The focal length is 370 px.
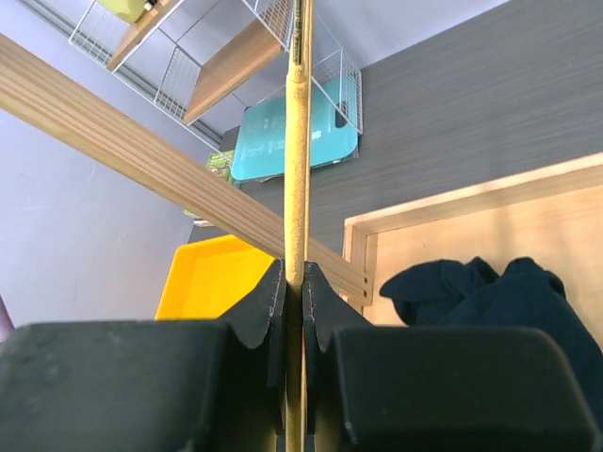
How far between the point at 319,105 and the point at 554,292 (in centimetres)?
63.8

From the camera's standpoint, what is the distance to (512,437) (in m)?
0.03

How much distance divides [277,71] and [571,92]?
0.63m

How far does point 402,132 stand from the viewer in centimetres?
70.7

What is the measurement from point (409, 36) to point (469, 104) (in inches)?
10.08

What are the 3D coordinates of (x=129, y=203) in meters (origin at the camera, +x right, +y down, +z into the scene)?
(-0.459, -0.057, 0.973)

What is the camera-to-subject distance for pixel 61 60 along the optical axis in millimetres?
887

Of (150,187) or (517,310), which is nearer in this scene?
(150,187)

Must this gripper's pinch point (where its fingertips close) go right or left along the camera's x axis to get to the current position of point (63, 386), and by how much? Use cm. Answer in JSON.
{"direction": "left", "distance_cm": 1.7}

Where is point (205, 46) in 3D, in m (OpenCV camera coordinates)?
(-0.235, -0.434, 0.889)

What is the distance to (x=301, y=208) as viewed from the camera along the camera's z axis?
10.9 cm

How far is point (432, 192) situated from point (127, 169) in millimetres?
467

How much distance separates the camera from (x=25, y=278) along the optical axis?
779 mm

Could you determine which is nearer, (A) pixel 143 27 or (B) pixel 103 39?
(A) pixel 143 27

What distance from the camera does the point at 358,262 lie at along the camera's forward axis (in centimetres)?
60.8

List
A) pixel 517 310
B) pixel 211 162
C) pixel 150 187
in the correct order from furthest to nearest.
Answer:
pixel 211 162 → pixel 517 310 → pixel 150 187

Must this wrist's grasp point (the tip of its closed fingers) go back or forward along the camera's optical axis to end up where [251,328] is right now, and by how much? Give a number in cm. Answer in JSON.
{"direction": "back", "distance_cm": 6.9}

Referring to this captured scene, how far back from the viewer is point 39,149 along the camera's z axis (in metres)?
0.83

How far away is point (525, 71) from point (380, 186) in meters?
0.30

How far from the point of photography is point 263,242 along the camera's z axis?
1.395 ft

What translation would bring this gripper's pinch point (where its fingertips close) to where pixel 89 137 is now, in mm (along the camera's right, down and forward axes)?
(-168, -89, 144)

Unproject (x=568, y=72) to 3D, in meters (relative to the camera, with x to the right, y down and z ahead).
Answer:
(0.396, -0.229, 0.544)

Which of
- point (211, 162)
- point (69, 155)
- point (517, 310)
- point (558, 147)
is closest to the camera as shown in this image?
point (517, 310)

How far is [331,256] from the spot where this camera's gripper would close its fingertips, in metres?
0.38

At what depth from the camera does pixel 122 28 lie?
878mm

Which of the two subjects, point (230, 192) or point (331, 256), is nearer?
point (230, 192)

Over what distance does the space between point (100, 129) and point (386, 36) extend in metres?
0.69
